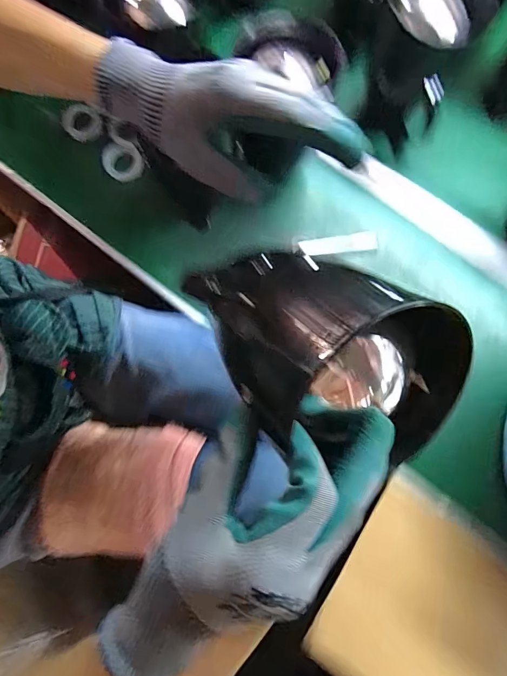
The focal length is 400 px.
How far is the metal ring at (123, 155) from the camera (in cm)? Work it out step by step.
Edge pixels: (101, 162), (144, 162)
Real span ≈ 6.9 cm
Span in the image = 144 - 101 = 43 px
Depth = focal length · real span / span in the image = 400 · 6.9 / 43 = 64.2 cm
